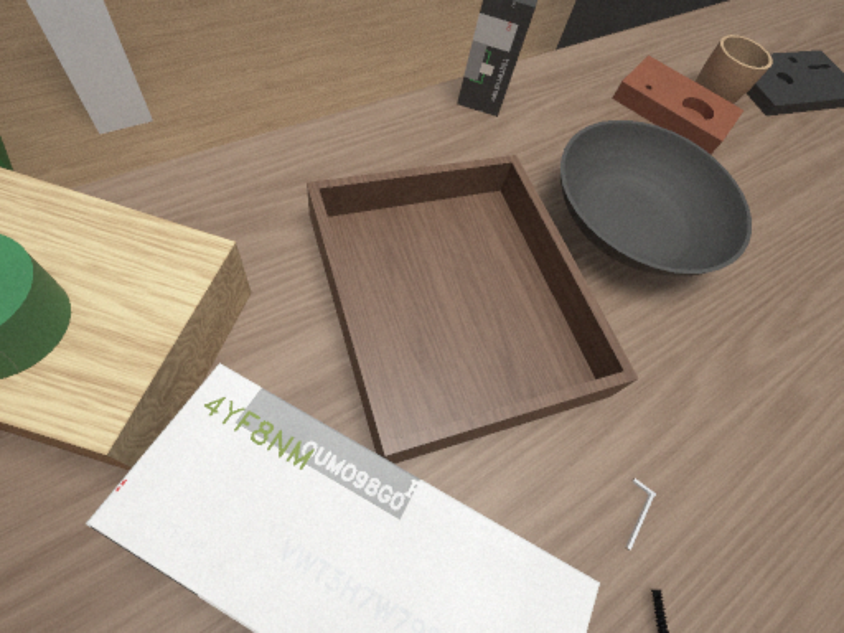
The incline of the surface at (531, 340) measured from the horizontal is 0 degrees.
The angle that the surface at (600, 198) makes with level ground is 0 degrees.
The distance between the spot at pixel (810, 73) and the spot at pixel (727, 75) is 5.8 in.
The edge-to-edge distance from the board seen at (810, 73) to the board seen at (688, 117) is 2.1 in.
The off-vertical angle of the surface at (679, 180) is 45 degrees.
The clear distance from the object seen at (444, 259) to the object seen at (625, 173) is 0.6 in.
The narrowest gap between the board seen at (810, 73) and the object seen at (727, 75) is 0.8 in.
